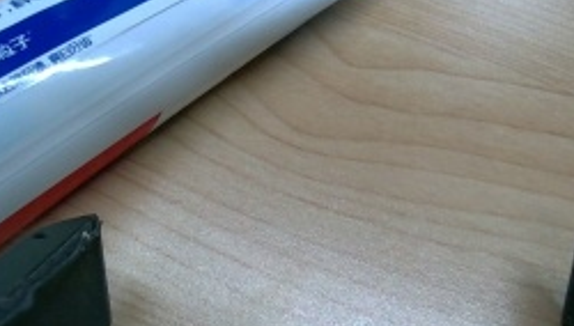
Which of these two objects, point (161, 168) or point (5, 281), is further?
point (161, 168)

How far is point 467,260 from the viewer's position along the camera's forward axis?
4.09 inches

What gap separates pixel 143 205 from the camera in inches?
4.40

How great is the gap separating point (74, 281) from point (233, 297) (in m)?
0.036

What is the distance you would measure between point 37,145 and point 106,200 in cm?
2.2

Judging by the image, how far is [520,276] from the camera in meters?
0.102

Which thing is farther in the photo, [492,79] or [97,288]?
[492,79]

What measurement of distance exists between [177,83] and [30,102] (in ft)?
0.098

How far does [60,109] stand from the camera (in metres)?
0.096

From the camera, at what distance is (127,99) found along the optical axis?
104 mm

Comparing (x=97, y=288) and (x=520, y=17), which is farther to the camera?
(x=520, y=17)

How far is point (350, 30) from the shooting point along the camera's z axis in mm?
139

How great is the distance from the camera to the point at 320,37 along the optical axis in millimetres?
138

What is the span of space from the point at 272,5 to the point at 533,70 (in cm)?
6.9

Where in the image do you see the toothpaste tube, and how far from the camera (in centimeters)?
(37,60), 9.7 centimeters

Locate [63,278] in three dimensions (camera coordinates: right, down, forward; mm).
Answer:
(-31, 16, 69)

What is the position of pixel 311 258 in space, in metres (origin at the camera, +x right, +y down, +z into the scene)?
(0.005, 0.020, 0.105)

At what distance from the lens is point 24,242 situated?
2.91 inches
